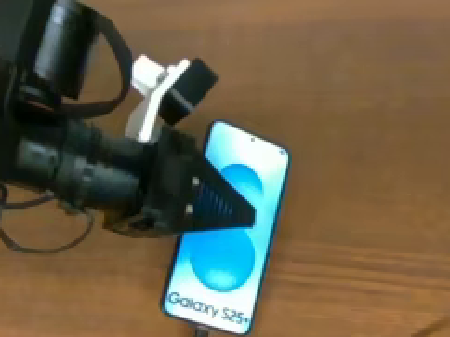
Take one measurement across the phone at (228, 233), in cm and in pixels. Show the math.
Actual size: about 15.3 cm
Edges: (203, 324), (256, 135)
Size in pixels = sqrt((256 - 203)^2 + (324 - 135)^2) = 196 px
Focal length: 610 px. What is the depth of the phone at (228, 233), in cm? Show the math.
Distance from the camera = focal length * actual size / size in pixels = 610 * 15.3 / 196 = 47.6 cm
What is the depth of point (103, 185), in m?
0.393
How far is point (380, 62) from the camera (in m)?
0.549
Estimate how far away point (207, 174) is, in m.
0.423
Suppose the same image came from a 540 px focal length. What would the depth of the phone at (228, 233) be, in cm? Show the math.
Distance from the camera = focal length * actual size / size in pixels = 540 * 15.3 / 196 = 42.2 cm
